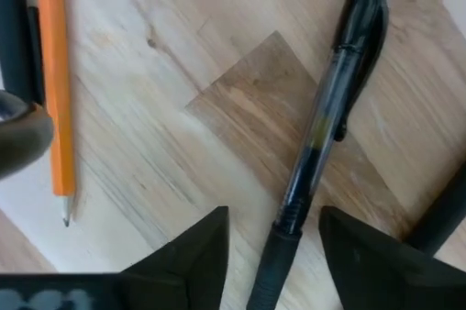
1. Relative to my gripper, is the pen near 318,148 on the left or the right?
To center on the pen near 318,148, the arm must translate right.
